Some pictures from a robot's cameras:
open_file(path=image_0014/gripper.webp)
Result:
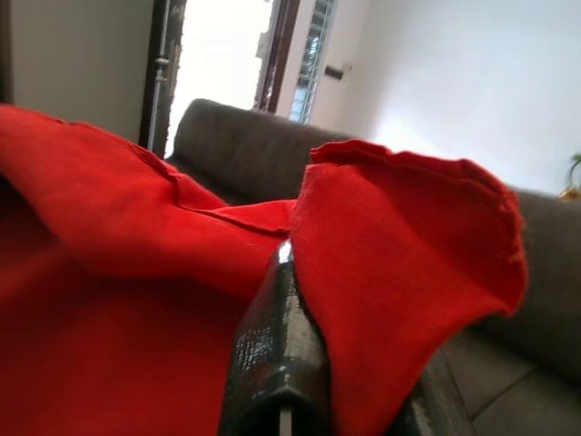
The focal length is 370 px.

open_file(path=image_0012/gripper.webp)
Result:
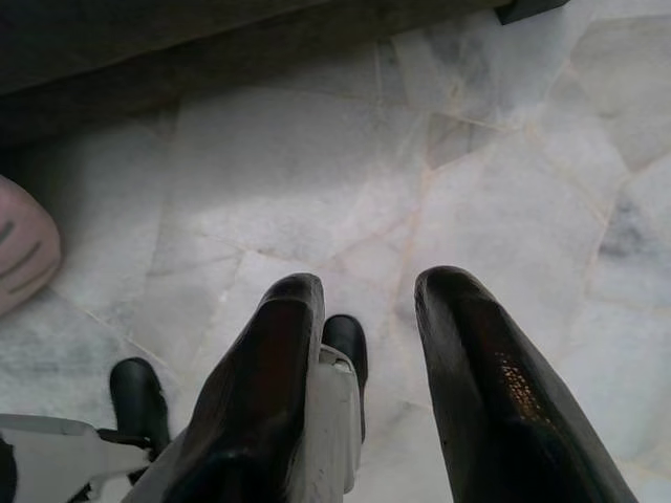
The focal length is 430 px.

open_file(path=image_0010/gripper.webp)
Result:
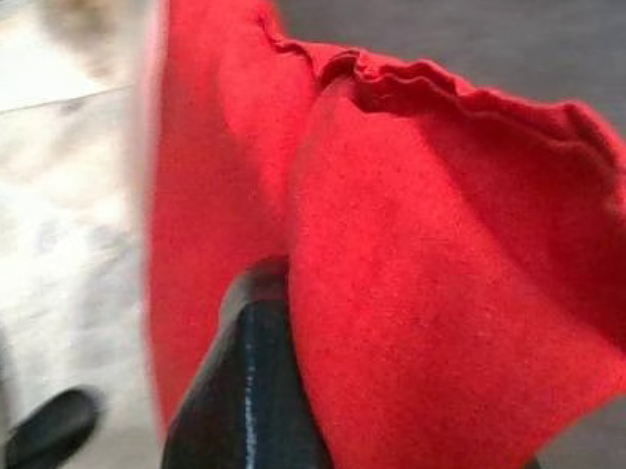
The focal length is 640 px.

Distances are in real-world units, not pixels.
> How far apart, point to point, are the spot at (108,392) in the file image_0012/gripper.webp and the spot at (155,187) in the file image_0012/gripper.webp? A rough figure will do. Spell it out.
thirty-two centimetres
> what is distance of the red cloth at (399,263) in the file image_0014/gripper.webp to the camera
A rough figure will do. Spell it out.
six centimetres
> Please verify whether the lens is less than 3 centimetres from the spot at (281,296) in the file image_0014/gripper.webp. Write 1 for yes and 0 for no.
0
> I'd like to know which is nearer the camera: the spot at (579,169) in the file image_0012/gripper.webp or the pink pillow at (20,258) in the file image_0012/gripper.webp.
the pink pillow at (20,258) in the file image_0012/gripper.webp
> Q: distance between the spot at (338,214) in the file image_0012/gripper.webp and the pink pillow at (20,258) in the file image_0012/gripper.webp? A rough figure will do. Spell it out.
forty-three centimetres
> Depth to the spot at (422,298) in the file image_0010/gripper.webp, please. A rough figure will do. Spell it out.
six centimetres
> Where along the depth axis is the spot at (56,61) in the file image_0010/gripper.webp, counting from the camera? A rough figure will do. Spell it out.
ninety-four centimetres
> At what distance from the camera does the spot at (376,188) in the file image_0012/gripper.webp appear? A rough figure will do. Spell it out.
sixty-seven centimetres
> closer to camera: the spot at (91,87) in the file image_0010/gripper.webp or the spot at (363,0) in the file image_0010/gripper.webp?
the spot at (363,0) in the file image_0010/gripper.webp
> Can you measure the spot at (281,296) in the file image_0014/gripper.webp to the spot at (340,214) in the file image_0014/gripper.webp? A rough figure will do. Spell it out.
two centimetres
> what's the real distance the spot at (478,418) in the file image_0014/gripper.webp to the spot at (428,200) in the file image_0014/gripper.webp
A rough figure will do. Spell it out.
fifty-six centimetres
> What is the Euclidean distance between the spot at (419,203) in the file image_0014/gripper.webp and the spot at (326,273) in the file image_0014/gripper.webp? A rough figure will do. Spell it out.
two centimetres
